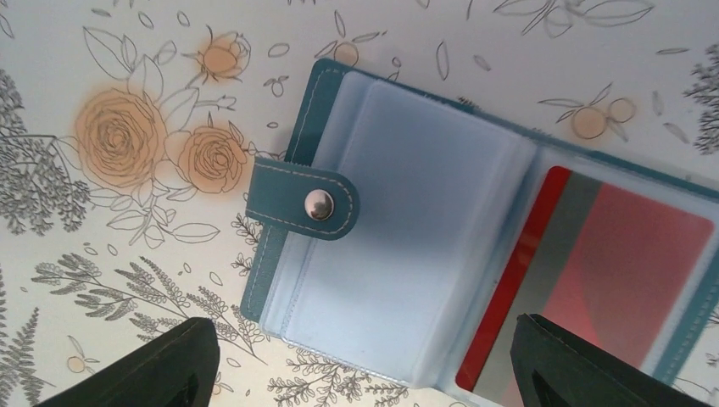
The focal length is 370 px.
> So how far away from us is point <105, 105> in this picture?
Its depth is about 14.6 centimeters.
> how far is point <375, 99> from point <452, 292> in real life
Close to 7.0 centimeters.
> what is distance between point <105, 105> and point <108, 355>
Best guess: 10.9 centimeters.
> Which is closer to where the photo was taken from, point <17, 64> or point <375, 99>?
It looks like point <375, 99> is nearer.
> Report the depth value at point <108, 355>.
16.0 centimeters, roughly.
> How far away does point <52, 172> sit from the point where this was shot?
Its depth is about 15.2 centimeters.
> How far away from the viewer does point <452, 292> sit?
12.7 centimeters, roughly.
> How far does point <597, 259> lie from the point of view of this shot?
I'd estimate 12.0 centimeters.
